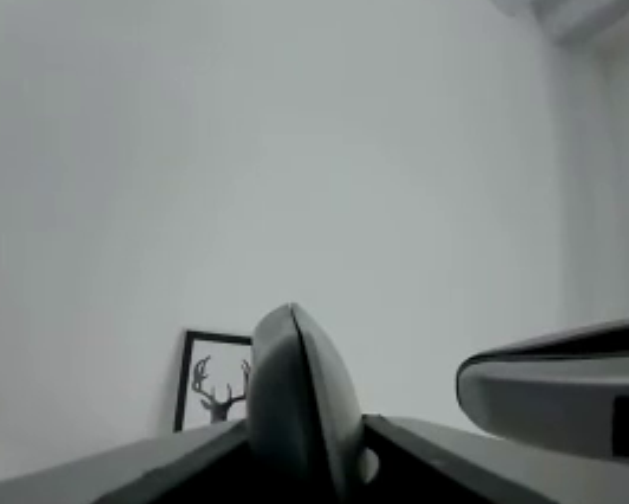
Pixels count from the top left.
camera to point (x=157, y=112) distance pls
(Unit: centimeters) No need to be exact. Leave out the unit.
62

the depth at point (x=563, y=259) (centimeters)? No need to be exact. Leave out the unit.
83

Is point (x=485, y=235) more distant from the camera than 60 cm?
yes

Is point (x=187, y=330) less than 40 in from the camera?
yes

